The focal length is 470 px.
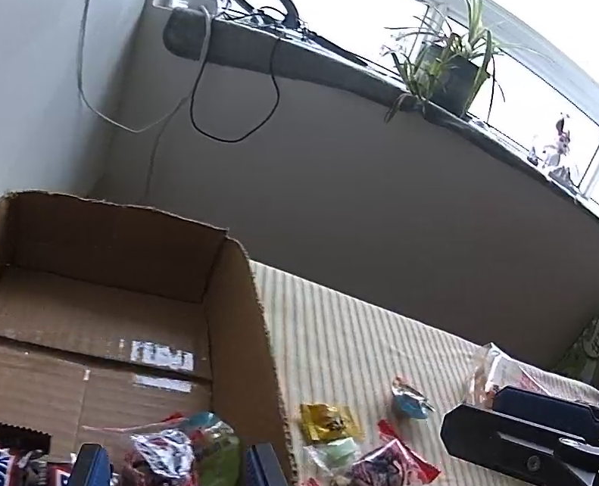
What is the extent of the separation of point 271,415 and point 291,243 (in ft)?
2.09

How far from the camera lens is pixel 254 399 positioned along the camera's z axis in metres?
0.22

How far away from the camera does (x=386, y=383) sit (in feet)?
1.18

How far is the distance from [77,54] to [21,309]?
0.32m

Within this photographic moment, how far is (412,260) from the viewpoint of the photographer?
86.7 cm

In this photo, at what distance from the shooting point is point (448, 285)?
89.7cm

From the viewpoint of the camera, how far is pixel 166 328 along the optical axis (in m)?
0.30

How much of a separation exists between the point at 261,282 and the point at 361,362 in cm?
10.9

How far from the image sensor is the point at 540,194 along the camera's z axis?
2.745 ft

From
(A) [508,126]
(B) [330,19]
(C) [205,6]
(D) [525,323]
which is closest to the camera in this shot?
(C) [205,6]

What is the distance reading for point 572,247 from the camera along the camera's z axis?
89.0 centimetres

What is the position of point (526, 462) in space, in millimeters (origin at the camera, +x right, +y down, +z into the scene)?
(87, 71, 142)

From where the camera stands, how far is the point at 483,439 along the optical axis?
15.9cm

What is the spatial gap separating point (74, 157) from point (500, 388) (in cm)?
54.9

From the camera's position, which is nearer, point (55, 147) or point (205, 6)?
point (55, 147)

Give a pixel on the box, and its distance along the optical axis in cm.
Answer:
[244, 319], 26.8 cm

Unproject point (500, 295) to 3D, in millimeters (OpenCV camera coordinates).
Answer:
(428, 89, 918)

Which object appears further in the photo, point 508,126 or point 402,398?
point 508,126
